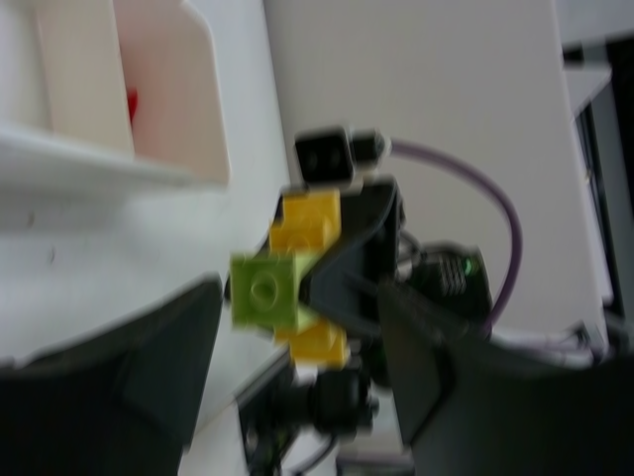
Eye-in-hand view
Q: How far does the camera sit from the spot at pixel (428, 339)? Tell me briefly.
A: Looks like 88 mm.
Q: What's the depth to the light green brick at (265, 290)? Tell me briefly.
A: I'd estimate 173 mm.
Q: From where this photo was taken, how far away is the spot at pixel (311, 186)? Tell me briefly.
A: Approximately 302 mm.
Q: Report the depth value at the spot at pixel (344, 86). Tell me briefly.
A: Around 796 mm.
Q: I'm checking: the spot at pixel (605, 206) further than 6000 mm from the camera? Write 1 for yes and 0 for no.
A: 0
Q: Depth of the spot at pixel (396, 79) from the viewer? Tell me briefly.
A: About 767 mm.
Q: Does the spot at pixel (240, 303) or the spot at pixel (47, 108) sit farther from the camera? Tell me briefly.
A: The spot at pixel (47, 108), it's more distant.
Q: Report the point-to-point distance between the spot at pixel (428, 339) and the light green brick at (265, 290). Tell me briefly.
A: Around 97 mm.
